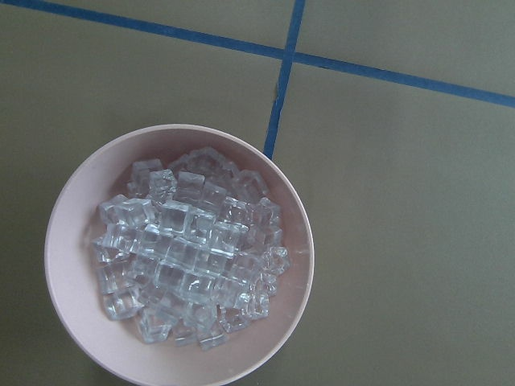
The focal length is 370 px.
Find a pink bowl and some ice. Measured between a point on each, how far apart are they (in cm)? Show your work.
Pink bowl: pixel (113, 345), depth ≈ 30.5 cm
Ice: pixel (121, 303), depth ≈ 32.6 cm
Difference across the image ≈ 2.8 cm
Depth difference = 32.6 - 30.5 = 2.1 cm
Distance = √(difference across the image² + depth difference²) = √(2.8² + 2.1²) = 3.5 cm
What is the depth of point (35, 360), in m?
0.379
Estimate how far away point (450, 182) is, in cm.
37.1
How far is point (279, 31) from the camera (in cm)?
36.7
